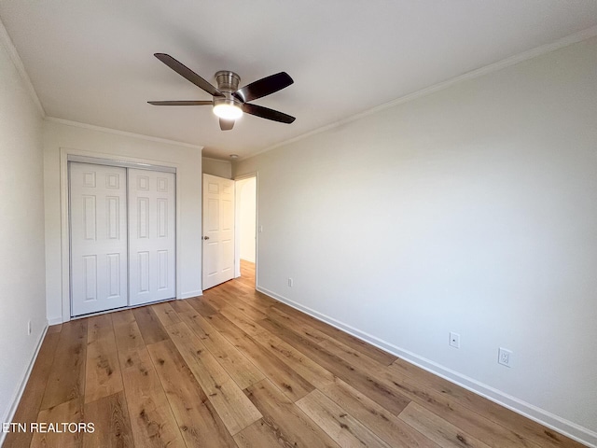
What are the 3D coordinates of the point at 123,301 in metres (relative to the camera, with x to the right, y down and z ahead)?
(-2.38, 1.05, 3.28)

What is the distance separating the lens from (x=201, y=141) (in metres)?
3.49

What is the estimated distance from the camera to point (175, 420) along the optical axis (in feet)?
5.03

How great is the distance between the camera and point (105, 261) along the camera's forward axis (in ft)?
10.3

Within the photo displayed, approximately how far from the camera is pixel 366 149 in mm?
2506

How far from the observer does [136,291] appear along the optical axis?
11.0 ft

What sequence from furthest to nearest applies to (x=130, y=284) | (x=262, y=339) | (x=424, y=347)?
(x=130, y=284), (x=262, y=339), (x=424, y=347)

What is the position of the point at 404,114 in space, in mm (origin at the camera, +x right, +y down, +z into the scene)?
(967, -1001, 2199)

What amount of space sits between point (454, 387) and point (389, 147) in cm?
208

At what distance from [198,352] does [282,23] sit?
2.66 meters

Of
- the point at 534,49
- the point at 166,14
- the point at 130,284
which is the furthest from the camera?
the point at 130,284

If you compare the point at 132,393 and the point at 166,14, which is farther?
the point at 132,393

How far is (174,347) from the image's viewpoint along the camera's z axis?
2352 millimetres

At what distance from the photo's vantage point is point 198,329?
8.96 ft

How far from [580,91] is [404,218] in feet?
4.20

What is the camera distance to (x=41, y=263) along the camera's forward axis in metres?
2.51

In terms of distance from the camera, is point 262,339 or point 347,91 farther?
point 262,339

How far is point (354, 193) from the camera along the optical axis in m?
2.62

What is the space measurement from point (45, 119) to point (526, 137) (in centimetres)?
449

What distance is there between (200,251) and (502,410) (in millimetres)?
3785

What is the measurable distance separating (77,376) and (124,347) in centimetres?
43

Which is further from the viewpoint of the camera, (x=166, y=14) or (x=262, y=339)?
(x=262, y=339)

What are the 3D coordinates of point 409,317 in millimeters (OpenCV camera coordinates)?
(1017, 855, 2197)
